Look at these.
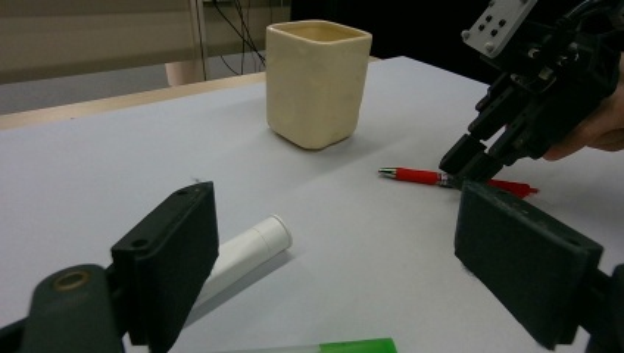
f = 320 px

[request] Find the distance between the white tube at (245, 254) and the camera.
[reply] 19.8 cm
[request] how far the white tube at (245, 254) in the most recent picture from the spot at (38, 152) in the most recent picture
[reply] 25.4 cm
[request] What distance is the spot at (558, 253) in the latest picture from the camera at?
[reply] 6.4 cm
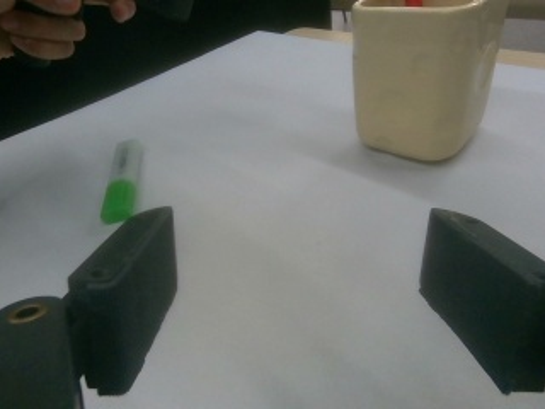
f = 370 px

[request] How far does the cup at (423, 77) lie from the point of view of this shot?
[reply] 24.3 cm
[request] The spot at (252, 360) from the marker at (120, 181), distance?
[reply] 20.4 cm
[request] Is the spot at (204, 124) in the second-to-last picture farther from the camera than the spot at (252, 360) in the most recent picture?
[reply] yep
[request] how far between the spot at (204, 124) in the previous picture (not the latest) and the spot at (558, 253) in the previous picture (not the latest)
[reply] 36.4 cm
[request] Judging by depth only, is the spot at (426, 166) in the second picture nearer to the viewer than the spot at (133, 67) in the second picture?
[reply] yep
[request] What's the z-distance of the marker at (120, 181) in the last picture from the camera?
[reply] 31.8 cm
